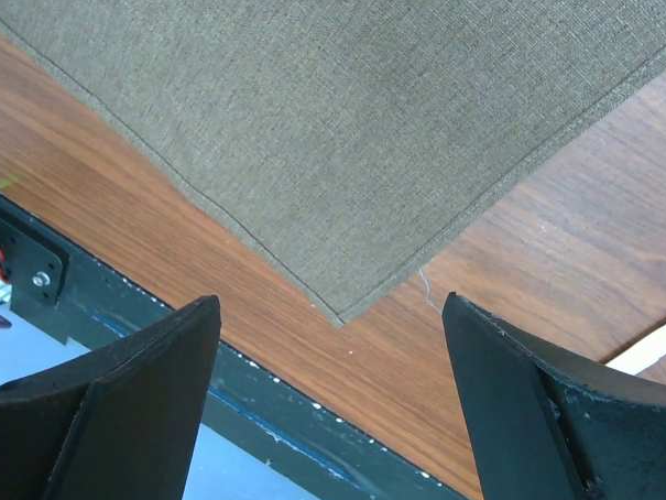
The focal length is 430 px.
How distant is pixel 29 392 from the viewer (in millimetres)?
68

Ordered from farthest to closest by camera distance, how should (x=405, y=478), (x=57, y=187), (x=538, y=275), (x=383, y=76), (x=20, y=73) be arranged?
1. (x=405, y=478)
2. (x=57, y=187)
3. (x=20, y=73)
4. (x=538, y=275)
5. (x=383, y=76)

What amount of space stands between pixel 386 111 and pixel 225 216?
13.8 centimetres

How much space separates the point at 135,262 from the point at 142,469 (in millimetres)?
299

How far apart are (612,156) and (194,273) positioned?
0.963 ft

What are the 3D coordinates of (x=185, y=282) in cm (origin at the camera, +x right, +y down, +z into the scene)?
(-12.1, 2.7, 35.4)

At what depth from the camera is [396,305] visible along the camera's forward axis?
0.306 metres

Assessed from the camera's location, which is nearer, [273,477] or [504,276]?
[504,276]

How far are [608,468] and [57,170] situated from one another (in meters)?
0.389

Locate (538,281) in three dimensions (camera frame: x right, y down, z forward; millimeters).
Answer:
(128, 20, 268)

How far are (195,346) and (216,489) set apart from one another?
444mm

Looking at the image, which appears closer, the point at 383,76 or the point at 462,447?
the point at 383,76

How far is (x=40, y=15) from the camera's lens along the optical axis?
28.0 centimetres

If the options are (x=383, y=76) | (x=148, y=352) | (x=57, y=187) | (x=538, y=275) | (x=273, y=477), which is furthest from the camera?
(x=273, y=477)

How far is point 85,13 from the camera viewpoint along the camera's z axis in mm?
271

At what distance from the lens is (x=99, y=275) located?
377mm

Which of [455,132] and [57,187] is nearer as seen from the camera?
[455,132]

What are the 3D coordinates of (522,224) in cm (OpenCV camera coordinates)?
(11.2, -1.5, 25.4)

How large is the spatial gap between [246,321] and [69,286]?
0.175m

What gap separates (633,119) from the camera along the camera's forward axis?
21.3 centimetres

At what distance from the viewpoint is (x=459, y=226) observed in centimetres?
26.5

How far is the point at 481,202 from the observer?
0.255 metres

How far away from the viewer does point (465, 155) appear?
0.245 meters
